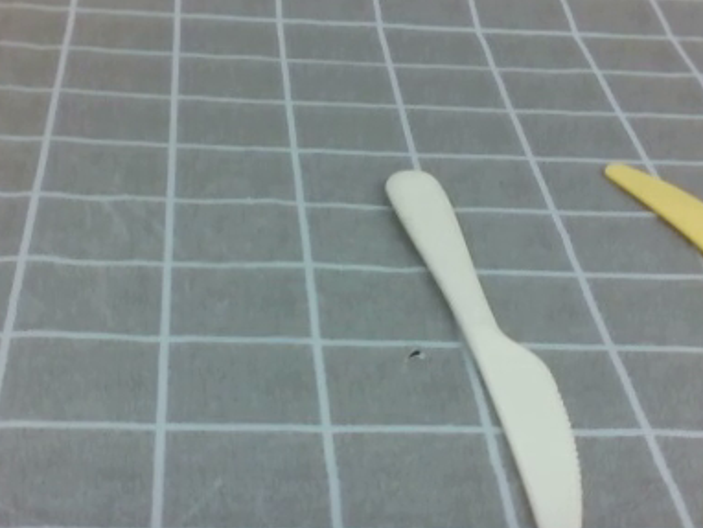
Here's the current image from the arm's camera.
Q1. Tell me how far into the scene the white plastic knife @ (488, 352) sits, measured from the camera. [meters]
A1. Approximately 0.364 m.

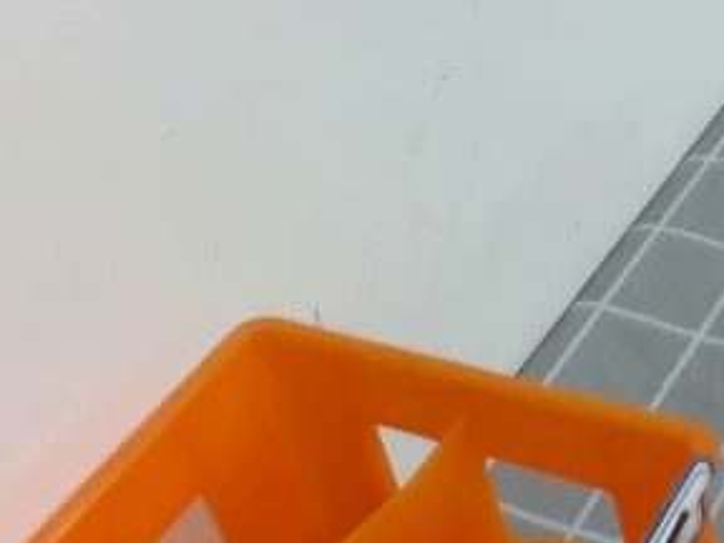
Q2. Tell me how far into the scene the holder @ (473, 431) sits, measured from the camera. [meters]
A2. Approximately 0.359 m.

